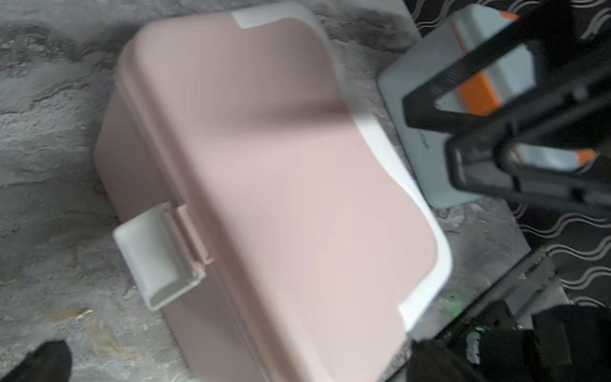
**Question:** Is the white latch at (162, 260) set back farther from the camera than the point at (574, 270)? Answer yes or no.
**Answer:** No.

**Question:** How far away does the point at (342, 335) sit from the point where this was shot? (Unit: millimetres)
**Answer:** 188 millimetres.

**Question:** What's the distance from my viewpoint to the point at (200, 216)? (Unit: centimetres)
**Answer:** 17.3 centimetres.

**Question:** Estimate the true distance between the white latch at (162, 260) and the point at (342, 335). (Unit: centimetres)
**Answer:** 9.7 centimetres.

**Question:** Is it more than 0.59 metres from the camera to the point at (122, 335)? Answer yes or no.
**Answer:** No.

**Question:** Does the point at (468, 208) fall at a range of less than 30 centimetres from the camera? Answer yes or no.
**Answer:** No.

